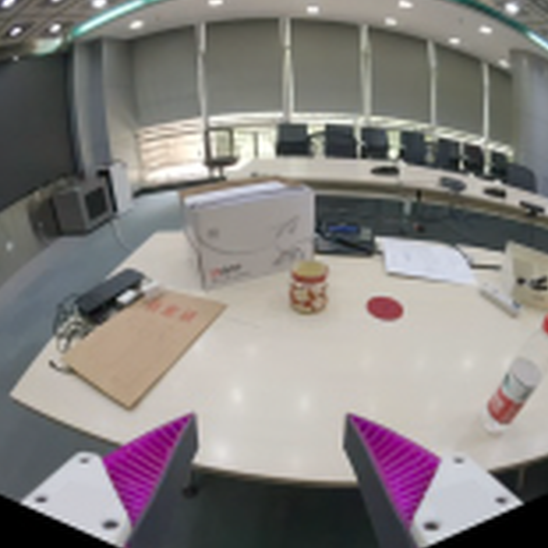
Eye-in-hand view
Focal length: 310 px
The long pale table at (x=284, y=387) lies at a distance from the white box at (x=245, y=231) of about 0.4 m.
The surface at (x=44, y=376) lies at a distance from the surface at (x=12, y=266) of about 3.3 m.
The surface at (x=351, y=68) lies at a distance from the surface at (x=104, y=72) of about 3.8 m.
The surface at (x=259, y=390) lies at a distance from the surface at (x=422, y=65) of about 5.8 m.
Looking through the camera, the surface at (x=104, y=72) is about 3.2 m away.
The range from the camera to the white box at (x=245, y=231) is 0.7 m.
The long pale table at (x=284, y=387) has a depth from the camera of 0.5 m.
